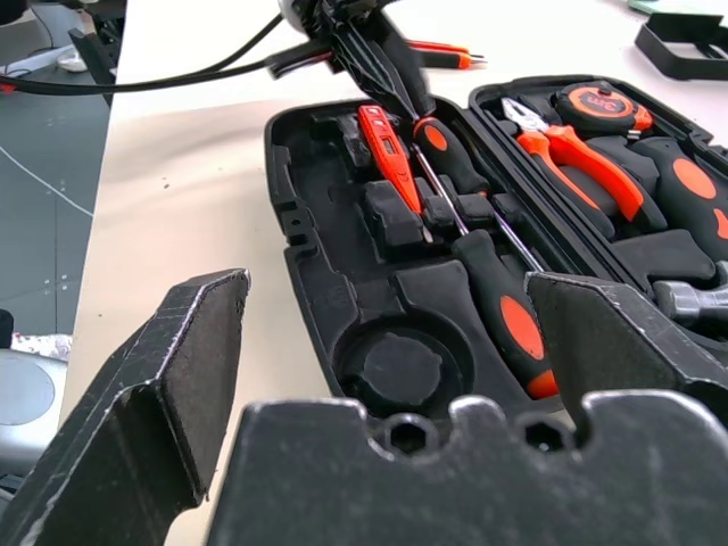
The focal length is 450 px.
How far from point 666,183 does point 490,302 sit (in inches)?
6.01

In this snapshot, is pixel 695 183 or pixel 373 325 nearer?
pixel 373 325

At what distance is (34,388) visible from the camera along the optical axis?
331 mm

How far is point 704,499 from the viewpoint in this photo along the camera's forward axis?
0.136ft

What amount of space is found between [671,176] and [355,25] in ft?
0.692

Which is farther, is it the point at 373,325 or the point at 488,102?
the point at 488,102

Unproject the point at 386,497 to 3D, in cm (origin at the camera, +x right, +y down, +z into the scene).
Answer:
(0.2, 2.1, 4.1)

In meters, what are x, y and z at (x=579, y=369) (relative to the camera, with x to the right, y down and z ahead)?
(0.040, 0.018, 0.082)

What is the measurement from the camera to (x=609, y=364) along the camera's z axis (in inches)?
2.86

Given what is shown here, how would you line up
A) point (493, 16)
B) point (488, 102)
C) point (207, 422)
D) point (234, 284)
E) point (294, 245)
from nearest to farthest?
point (207, 422)
point (234, 284)
point (294, 245)
point (488, 102)
point (493, 16)

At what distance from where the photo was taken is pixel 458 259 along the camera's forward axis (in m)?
0.226

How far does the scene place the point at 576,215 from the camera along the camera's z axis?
23.9 cm

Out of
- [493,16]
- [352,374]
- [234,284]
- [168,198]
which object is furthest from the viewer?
[493,16]

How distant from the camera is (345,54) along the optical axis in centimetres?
27.7

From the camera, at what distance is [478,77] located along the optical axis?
1.396ft

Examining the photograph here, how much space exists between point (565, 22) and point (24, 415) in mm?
669

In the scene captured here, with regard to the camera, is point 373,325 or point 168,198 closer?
point 373,325

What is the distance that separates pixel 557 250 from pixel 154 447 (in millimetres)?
215

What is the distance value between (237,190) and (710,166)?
302 millimetres

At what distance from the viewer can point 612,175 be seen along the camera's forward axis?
268 mm

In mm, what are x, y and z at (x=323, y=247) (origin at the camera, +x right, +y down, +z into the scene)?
(-21, -12, 243)

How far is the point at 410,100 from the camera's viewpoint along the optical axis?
27.5 centimetres

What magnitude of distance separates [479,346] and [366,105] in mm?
206
